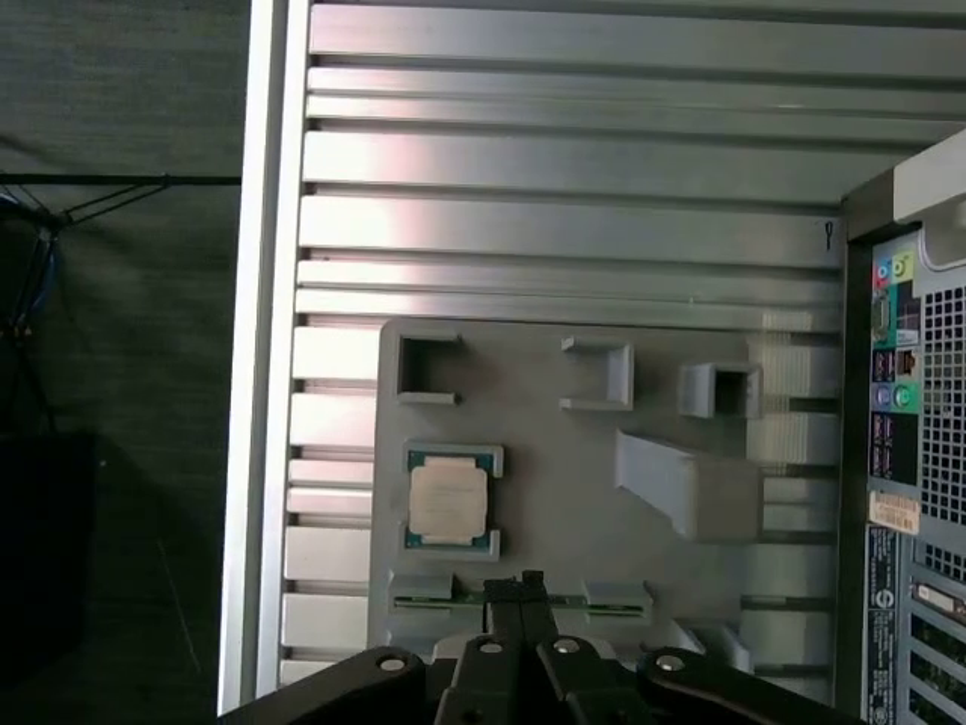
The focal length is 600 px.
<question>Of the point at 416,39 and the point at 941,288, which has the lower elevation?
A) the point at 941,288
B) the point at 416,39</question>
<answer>B)</answer>
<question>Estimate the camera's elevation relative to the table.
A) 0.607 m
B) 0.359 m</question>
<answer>B)</answer>
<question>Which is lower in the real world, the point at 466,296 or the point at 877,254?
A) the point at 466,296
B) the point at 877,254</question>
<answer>A)</answer>
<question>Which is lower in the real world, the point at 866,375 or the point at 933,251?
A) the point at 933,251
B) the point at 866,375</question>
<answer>B)</answer>
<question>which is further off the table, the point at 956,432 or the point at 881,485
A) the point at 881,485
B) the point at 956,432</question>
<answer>B)</answer>
